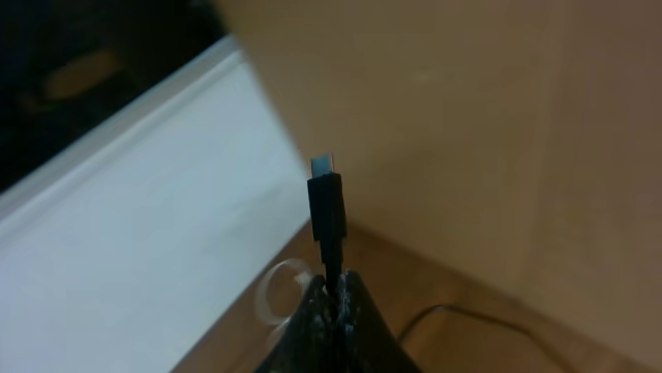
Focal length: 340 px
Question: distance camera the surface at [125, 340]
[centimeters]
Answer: 52.0

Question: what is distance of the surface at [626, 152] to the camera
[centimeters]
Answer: 26.0

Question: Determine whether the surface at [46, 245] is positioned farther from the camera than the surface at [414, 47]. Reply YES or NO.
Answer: YES.

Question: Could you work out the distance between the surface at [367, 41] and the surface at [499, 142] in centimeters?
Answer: 16.7

